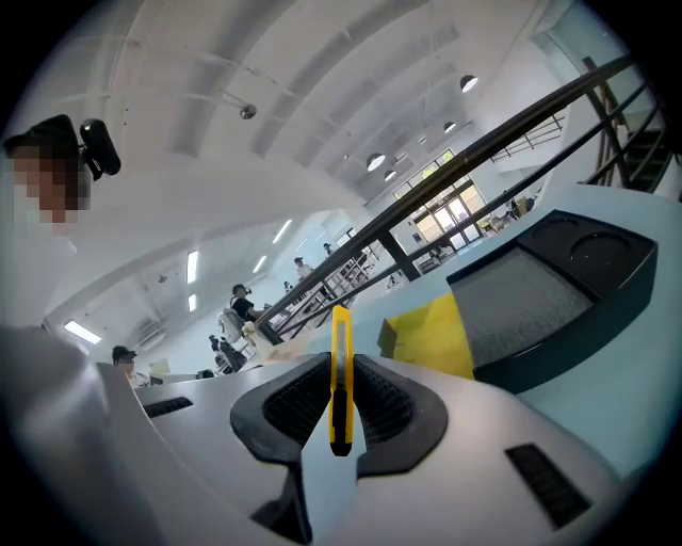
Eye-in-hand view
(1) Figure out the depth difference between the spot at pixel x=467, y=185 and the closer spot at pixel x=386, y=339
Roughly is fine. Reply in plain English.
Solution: Along the optical axis, the spot at pixel x=467, y=185 is offset behind the spot at pixel x=386, y=339 by 16 ft.
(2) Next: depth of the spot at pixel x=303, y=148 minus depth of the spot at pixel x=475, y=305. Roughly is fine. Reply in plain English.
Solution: Subtracting the depth of the spot at pixel x=475, y=305 from that of the spot at pixel x=303, y=148 gives 10 ft.
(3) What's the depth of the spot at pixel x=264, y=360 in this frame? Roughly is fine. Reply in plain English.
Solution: Seen from the camera, the spot at pixel x=264, y=360 lies at a depth of 3 ft.
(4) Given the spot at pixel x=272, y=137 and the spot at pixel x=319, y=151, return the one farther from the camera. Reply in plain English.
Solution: Of the spot at pixel x=272, y=137 and the spot at pixel x=319, y=151, the one farther from the camera is the spot at pixel x=319, y=151.
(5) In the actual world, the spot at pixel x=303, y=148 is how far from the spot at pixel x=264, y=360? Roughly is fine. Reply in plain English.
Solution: Measured in 3D, the distance from the spot at pixel x=303, y=148 to the spot at pixel x=264, y=360 is 14 ft.
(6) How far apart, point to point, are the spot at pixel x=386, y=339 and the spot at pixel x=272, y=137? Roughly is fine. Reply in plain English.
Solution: The Euclidean distance from the spot at pixel x=386, y=339 to the spot at pixel x=272, y=137 measures 13 ft.
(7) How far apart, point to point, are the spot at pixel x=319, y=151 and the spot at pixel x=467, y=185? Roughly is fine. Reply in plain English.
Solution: The spot at pixel x=467, y=185 lies at a distance from the spot at pixel x=319, y=151 of about 19 ft.
